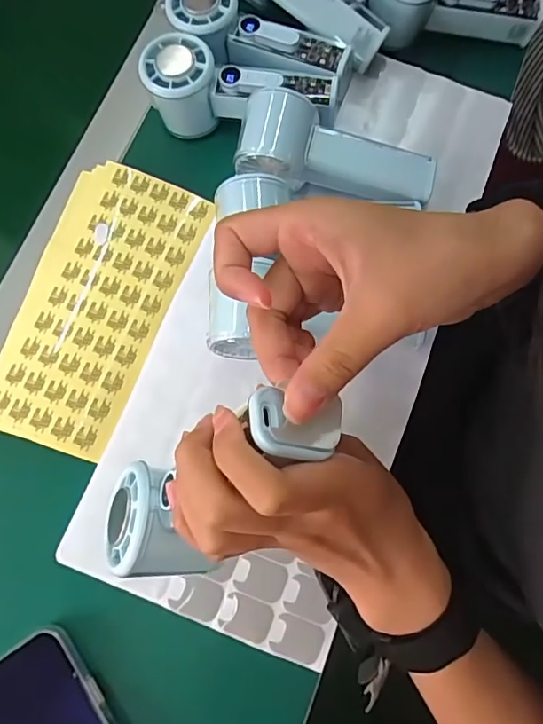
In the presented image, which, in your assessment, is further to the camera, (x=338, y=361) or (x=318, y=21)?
(x=318, y=21)

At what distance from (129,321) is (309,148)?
0.628ft

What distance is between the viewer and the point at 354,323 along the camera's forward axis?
0.626ft

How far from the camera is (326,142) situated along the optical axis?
37.1 cm

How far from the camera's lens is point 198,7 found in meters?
0.388

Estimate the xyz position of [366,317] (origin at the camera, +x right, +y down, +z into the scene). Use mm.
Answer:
(37, -18, 189)

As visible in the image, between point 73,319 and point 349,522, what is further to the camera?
point 73,319

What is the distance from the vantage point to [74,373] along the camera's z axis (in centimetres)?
38.6

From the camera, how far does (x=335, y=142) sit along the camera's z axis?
373mm

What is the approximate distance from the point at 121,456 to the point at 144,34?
39.7cm

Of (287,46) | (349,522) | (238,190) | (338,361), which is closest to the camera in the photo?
(338,361)

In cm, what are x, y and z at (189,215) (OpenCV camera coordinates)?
(-6.7, -12.2, 41.0)

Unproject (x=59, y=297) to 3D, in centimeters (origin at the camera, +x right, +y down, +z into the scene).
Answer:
(-16.4, -5.2, 39.8)

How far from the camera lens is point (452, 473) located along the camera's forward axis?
525 mm

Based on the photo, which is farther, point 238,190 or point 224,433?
point 238,190

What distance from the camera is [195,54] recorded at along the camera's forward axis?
381 millimetres

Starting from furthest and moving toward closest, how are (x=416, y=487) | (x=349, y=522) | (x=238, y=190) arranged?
(x=416, y=487) > (x=238, y=190) > (x=349, y=522)

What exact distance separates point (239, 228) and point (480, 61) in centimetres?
41.8

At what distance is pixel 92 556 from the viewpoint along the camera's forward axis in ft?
1.178

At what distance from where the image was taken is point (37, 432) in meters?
0.379

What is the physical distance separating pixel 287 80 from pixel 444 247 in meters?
0.268

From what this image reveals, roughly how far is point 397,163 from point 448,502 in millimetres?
347

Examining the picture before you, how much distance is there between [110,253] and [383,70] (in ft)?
0.939
